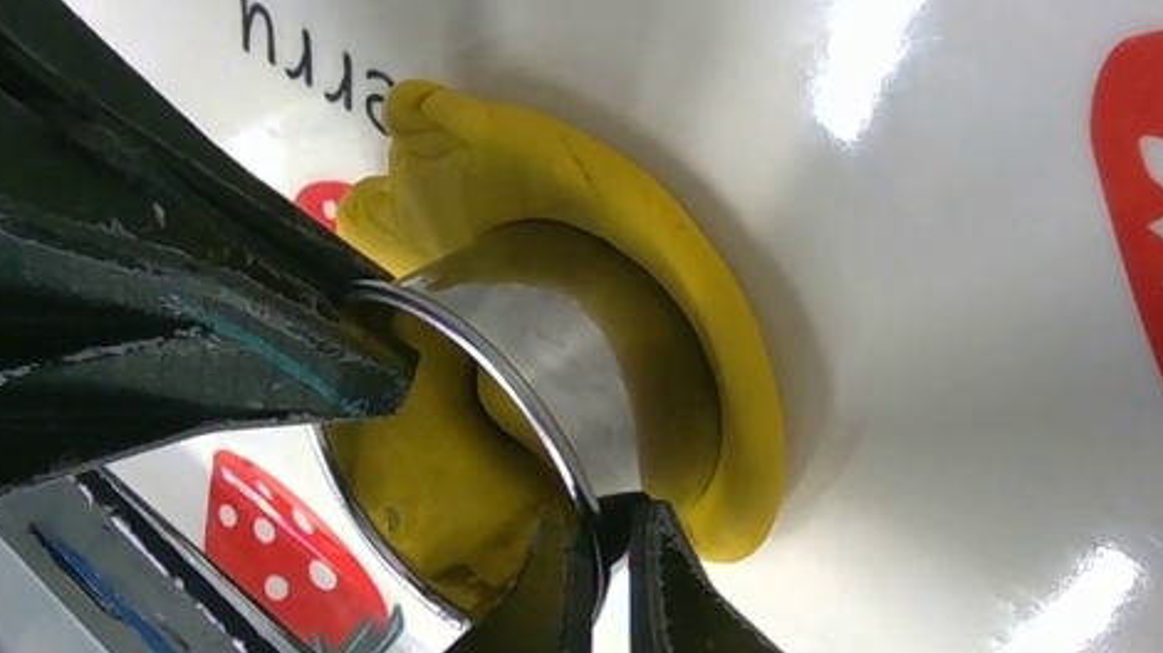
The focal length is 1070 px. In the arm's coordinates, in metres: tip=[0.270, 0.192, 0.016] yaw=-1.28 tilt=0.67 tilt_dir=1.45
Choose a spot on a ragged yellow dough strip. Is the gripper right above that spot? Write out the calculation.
Ragged yellow dough strip: at (493, 166)
Going straight down, the gripper lands at: (684, 464)
Gap right in the image ≈ -0.034 m
Gap up in the image ≈ 0.038 m
Image right, in the arm's axes = (cos(yaw), sin(yaw)) = (cos(-1.28), sin(-1.28)) = (0.287, -0.958)
Image up, in the arm's axes = (-sin(yaw), cos(yaw)) = (0.958, 0.287)
Move = gap right × image right + gap up × image up = -0.034 × (0.287, -0.958) + 0.038 × (0.958, 0.287) = (0.027, 0.043) m
Target = tip + move = (0.270, 0.192) + (0.027, 0.043) = (0.297, 0.235) m
Distance to move = √(0.027² + 0.043²) = 0.051 m
Lined up (within 0.02 m)? 0.051 ≥ 0.02, so no
